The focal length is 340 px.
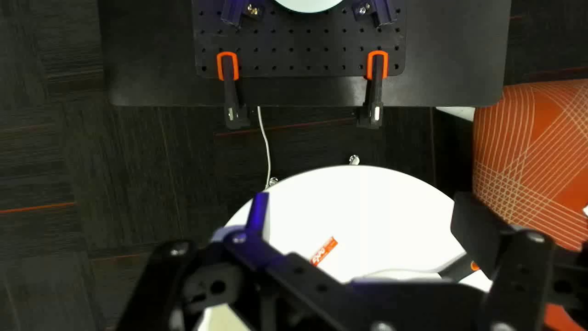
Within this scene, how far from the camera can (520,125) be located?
0.87 m

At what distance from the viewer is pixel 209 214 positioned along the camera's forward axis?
1358mm

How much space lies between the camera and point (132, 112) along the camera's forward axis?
1.28m

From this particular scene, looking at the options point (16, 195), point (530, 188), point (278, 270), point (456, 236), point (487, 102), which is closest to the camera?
point (278, 270)

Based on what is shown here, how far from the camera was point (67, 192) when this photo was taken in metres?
1.35

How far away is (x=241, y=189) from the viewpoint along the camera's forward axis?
134.1 cm

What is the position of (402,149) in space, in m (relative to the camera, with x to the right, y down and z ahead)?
(0.420, -0.067, 1.342)

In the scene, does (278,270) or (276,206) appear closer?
(278,270)

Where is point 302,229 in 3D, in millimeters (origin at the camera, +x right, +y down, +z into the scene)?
(10, 119, 639)

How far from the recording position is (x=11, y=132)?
1307 mm

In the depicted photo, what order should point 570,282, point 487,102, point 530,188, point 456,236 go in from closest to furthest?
point 570,282 → point 456,236 → point 487,102 → point 530,188

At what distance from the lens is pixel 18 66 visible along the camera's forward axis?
1.26 meters

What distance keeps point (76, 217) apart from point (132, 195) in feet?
0.84

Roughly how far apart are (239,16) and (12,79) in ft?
4.12

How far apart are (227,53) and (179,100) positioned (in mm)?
130

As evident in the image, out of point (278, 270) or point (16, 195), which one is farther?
point (16, 195)

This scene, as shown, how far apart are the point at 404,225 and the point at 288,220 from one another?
8.71 inches

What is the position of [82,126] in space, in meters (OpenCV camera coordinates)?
(-0.822, -0.153, 1.298)

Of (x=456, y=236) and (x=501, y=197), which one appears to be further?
(x=501, y=197)

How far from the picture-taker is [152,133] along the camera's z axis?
1.30m

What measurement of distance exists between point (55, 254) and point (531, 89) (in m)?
1.79

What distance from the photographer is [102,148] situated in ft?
4.30

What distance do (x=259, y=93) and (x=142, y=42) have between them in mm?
208
